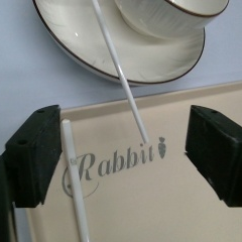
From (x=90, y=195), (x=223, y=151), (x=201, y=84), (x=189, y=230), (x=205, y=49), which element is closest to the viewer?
(x=223, y=151)

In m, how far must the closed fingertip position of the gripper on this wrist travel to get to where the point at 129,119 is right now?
0.092

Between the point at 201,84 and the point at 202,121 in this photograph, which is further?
the point at 201,84

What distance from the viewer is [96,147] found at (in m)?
0.183

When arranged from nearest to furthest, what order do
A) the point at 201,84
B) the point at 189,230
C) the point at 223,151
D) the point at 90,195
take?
the point at 223,151, the point at 90,195, the point at 189,230, the point at 201,84

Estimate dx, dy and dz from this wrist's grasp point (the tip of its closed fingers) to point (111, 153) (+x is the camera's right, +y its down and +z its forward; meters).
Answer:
(-0.012, 0.026, 0.074)

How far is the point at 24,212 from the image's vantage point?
0.150m

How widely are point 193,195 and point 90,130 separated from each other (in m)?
0.113

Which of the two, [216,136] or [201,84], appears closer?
[216,136]

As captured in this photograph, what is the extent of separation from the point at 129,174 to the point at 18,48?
0.146m

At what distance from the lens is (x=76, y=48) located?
7.81 inches

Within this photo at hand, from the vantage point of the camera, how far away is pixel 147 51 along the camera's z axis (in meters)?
0.235

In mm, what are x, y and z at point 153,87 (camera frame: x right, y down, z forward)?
(34, -35, 229)

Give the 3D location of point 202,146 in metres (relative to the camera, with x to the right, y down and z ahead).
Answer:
(0.035, 0.011, 0.095)

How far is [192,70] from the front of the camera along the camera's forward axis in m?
0.260

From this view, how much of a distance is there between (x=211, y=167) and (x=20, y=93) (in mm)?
152

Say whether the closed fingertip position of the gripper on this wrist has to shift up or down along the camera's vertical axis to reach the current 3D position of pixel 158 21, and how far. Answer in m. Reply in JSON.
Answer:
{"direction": "up", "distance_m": 0.086}

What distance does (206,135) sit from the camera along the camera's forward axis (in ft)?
0.302

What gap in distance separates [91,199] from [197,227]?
0.333 feet

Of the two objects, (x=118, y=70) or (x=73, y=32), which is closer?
(x=118, y=70)

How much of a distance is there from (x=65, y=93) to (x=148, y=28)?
9.6 centimetres

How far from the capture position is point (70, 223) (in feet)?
0.516

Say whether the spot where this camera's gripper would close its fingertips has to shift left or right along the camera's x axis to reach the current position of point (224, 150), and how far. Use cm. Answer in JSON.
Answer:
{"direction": "right", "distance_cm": 3.3}

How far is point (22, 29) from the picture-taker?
195mm

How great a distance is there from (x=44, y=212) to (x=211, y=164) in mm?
120

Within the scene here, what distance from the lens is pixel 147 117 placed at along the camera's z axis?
0.212 meters

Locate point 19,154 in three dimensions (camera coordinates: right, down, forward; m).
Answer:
(-0.033, 0.011, 0.070)
